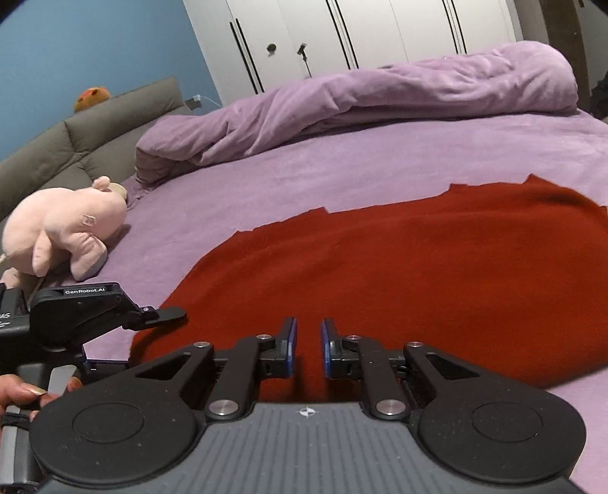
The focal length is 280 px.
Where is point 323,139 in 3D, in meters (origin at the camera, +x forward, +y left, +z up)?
(0.703, -0.039, 0.311)

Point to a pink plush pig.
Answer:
[64,228]

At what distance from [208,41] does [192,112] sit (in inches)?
29.88

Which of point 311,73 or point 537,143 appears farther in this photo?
point 311,73

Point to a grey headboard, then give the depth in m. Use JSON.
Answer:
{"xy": [87, 136], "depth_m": 0.993}

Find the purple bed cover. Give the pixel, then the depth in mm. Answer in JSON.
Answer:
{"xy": [342, 178], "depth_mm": 455}

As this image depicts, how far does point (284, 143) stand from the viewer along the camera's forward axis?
31.98 inches

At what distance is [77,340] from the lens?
6.69 inches

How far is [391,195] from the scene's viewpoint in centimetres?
35.7

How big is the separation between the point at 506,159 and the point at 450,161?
0.10 meters

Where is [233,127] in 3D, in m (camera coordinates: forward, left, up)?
(0.841, 0.245, 0.429)

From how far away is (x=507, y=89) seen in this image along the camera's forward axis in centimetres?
48.6

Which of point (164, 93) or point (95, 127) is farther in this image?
point (164, 93)

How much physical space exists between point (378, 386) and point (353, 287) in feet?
0.46

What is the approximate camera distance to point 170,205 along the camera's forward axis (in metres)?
0.68

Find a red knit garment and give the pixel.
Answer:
[399, 273]

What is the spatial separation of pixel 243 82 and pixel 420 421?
2.48 m

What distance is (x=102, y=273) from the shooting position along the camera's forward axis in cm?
48.2

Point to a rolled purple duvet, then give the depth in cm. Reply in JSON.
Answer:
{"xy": [361, 98], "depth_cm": 65.1}

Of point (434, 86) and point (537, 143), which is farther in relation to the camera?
point (434, 86)

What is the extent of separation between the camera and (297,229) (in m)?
0.33

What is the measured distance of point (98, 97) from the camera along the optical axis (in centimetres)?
101.3
